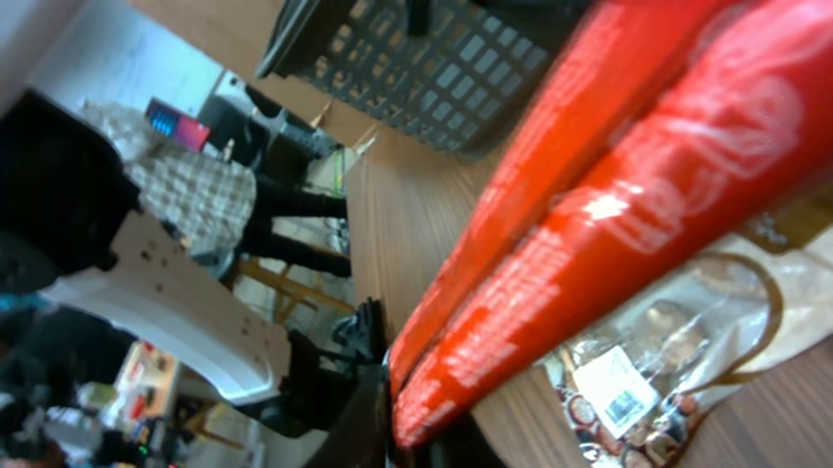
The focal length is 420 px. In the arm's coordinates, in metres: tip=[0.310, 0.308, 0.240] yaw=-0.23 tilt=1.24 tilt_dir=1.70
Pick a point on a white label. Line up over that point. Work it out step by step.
White label: pixel (620, 394)
Spot straight below the gripper: below the picture
Offset right in the picture ≈ -0.039 m
Offset up in the picture ≈ 0.053 m
Picture right, in the arm's axes = (cos(yaw), sin(yaw)) = (cos(-0.23), sin(-0.23)) = (0.974, -0.228)
Picture up, in the arm's axes = (-sin(yaw), cos(yaw)) = (0.228, 0.974)
Move = offset right · picture right + offset up · picture up = -0.039 · (0.974, -0.228) + 0.053 · (0.228, 0.974) = (-0.026, 0.061) m
New position = tip + move = (0.310, 0.308) + (-0.026, 0.061) = (0.284, 0.369) m
Length of the move = √((-0.026)² + 0.061²) = 0.066 m
Lined up before the move (within 0.02 m)? 0.066 ≥ 0.02, so no
